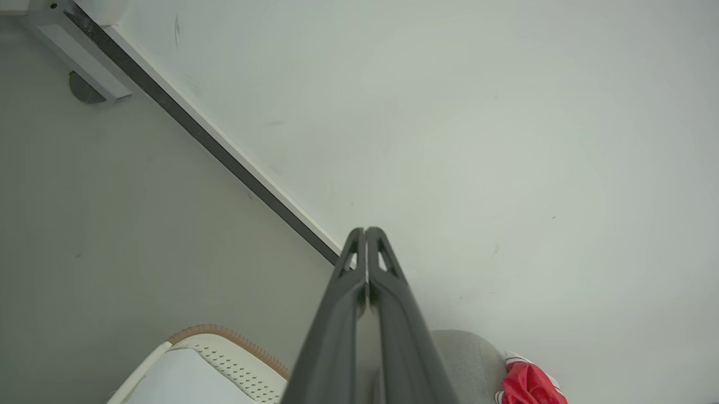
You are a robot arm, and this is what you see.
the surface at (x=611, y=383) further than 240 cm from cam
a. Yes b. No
b. No
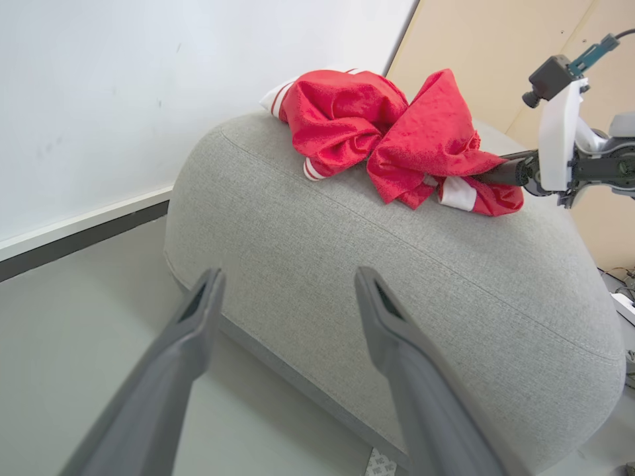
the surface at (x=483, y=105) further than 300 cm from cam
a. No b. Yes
a. No
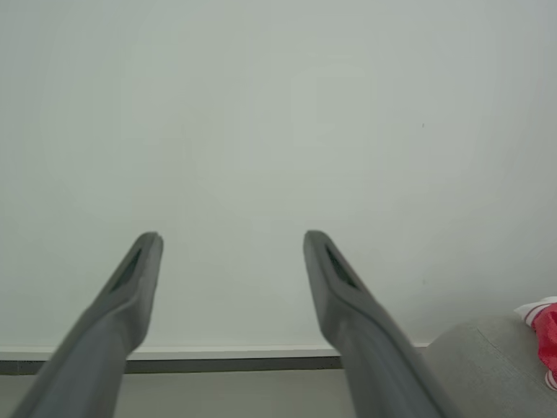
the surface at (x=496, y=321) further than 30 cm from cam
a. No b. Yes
b. Yes
